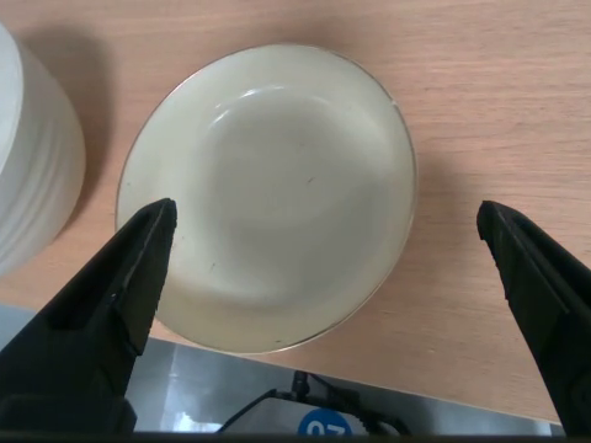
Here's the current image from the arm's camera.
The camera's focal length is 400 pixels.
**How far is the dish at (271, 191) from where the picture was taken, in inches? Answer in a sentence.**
From the viewpoint of this photo, the dish at (271, 191) is 8.7 inches away.

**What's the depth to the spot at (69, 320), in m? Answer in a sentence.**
Relative to the camera, the spot at (69, 320) sits at a depth of 0.077 metres.

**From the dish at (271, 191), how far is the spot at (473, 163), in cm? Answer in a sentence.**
The real-world distance between the dish at (271, 191) and the spot at (473, 163) is approximately 10.4 centimetres.

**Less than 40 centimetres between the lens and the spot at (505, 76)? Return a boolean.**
true

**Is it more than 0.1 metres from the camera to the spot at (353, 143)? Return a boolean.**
true

